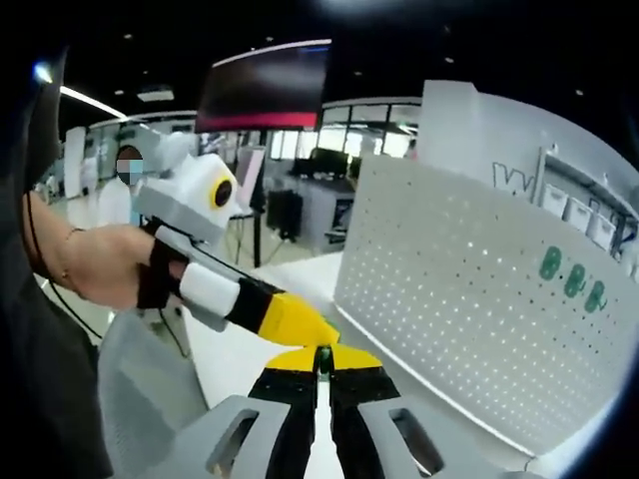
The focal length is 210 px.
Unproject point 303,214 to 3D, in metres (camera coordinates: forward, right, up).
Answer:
(2.693, -0.262, 0.422)

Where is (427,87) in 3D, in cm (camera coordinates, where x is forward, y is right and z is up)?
(197.7, 140.4, 214.9)

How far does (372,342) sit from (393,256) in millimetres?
204

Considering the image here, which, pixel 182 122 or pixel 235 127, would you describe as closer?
pixel 235 127

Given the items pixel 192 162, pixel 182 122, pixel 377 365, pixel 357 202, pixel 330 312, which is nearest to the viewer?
pixel 377 365

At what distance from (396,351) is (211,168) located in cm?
44.0

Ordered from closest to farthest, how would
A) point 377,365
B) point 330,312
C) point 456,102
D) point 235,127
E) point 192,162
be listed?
point 377,365
point 192,162
point 330,312
point 235,127
point 456,102

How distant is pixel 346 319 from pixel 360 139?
4160 mm

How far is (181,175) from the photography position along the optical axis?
0.393ft

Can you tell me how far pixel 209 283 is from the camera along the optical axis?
3.88 inches

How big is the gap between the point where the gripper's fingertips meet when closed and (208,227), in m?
0.13

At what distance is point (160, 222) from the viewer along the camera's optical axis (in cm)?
11.1

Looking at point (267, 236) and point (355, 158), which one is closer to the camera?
point (267, 236)

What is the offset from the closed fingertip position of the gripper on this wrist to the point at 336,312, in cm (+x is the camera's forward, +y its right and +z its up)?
(37.8, 2.2, -10.8)

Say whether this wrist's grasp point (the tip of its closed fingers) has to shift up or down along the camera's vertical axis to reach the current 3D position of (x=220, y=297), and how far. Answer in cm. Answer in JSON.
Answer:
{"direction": "up", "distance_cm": 2.8}

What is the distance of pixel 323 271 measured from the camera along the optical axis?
0.67 meters

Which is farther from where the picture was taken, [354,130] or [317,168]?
[354,130]

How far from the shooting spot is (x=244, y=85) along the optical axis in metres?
0.56

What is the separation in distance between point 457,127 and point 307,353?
2891mm

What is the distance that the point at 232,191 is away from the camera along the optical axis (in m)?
0.16

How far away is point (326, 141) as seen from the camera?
452.7 cm

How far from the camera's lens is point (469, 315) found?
25.8cm

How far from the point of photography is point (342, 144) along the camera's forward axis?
13.870ft

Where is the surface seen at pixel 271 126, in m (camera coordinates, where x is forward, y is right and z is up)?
(0.599, -0.172, 0.397)

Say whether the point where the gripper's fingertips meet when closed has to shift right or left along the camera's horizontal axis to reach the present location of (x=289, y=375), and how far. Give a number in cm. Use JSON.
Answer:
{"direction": "left", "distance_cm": 2.5}

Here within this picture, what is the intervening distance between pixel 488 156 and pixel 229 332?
286.9 centimetres

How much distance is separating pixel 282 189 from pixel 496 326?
301.3cm
